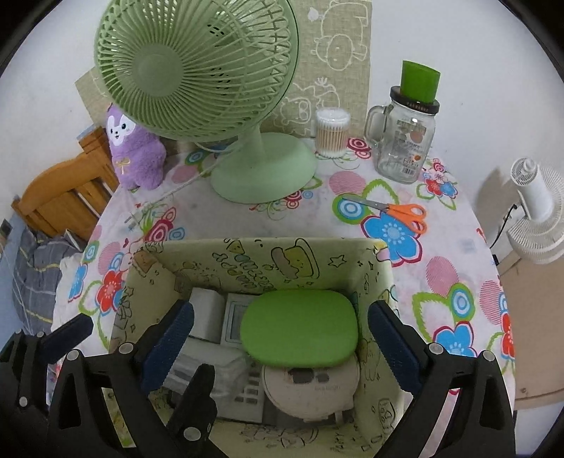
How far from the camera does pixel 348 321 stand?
0.510ft

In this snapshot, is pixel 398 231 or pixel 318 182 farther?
pixel 318 182

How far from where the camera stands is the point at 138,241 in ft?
0.95

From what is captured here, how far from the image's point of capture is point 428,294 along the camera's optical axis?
20.0cm

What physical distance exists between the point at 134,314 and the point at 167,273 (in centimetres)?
5.3

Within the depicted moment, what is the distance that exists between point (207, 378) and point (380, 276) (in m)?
0.12

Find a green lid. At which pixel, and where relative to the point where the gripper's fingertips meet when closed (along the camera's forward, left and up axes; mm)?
[300, 328], offset (28, -14, -30)

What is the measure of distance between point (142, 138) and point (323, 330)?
391 millimetres

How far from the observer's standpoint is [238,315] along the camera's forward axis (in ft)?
0.62

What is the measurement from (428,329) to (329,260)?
15.0 cm

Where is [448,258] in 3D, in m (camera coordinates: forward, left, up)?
(0.219, -0.218, -0.022)

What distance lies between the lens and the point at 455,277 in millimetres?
203

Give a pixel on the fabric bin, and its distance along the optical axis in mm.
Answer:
[247, 257], 156 mm

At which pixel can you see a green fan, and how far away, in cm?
(264, 173), 30.5 cm

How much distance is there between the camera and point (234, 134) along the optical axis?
8.20 inches

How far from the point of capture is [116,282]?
0.827ft

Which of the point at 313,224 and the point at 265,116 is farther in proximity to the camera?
the point at 313,224

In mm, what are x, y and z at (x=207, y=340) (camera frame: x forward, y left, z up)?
(169, 64, -87)

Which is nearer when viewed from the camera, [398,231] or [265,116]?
[265,116]

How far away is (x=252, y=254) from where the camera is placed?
0.15 metres
